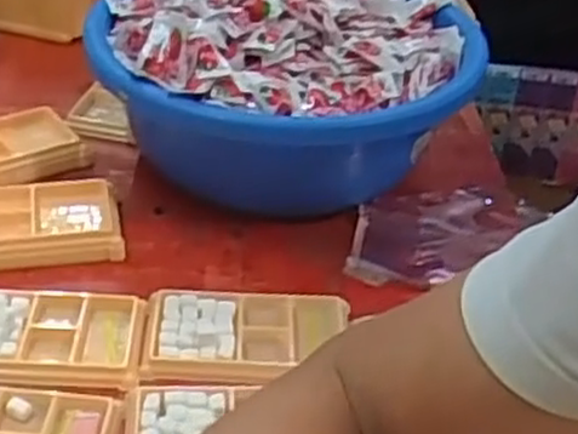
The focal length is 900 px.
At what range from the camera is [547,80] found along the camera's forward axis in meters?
1.249

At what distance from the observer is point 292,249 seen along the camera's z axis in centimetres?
70.1

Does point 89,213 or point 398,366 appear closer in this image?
point 398,366

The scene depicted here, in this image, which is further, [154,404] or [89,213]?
[89,213]

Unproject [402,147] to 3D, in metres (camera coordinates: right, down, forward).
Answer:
(0.087, -0.053, 0.691)

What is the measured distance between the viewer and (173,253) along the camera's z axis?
66.7 cm

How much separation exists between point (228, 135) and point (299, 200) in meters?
0.103

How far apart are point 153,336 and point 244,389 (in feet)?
0.244

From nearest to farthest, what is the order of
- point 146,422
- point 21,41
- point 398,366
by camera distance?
point 398,366 → point 146,422 → point 21,41

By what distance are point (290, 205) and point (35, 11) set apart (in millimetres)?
437

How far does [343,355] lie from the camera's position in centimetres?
38.3

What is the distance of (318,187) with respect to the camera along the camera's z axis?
683 millimetres

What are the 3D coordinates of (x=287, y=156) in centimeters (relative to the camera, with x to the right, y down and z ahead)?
(-0.1, -4.3, 64.1)

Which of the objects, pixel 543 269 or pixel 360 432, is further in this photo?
pixel 360 432

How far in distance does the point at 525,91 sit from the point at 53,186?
30.20 inches

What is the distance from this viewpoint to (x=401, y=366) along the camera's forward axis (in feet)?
1.191

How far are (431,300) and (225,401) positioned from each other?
8.36 inches

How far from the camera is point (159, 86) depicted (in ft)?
2.124

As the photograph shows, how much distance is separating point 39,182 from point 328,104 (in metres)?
0.238

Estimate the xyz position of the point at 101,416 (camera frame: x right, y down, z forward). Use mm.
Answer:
(-111, 118, 531)

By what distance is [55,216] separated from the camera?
2.289 feet

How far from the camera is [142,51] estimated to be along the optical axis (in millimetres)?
690

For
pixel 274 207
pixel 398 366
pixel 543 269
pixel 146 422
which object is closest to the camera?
pixel 543 269
